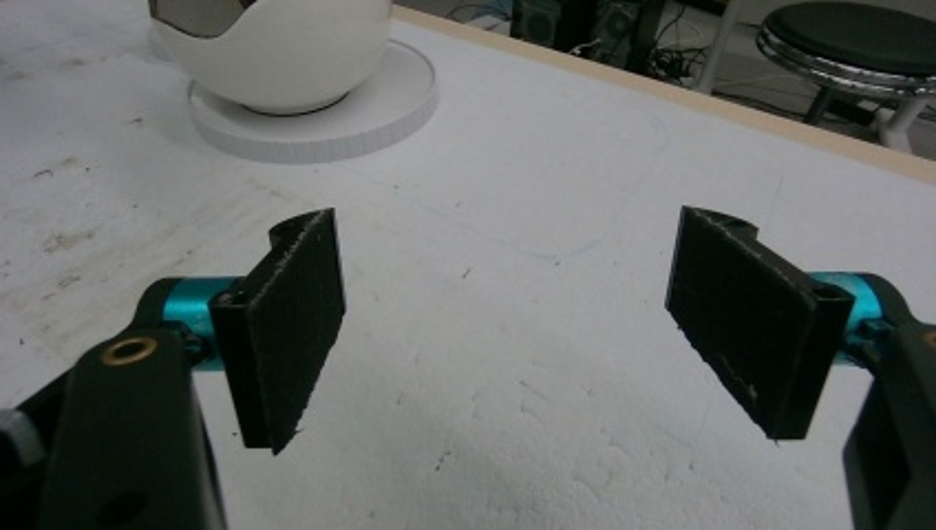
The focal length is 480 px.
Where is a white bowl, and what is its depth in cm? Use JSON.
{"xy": [296, 51], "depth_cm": 24.7}
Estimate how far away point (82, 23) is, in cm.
42.4
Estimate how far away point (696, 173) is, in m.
0.287
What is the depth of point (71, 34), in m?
0.405
